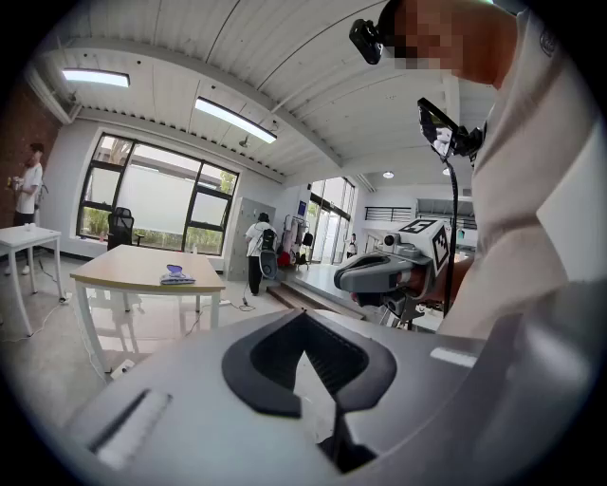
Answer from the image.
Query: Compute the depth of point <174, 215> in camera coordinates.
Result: 269.2 cm
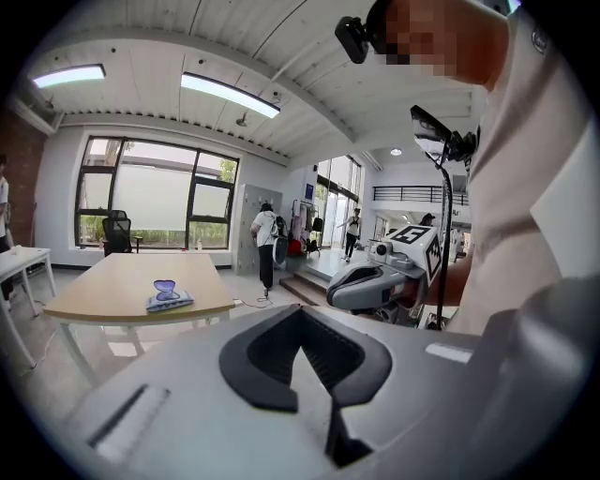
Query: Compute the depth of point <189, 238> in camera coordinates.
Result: 276.8 cm
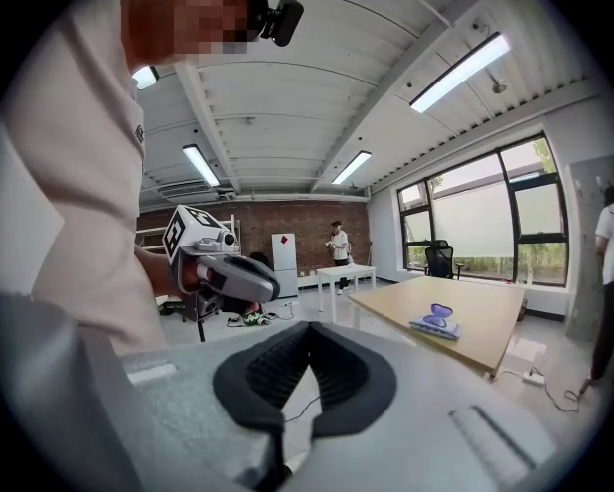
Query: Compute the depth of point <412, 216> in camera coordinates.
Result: 348.0 cm
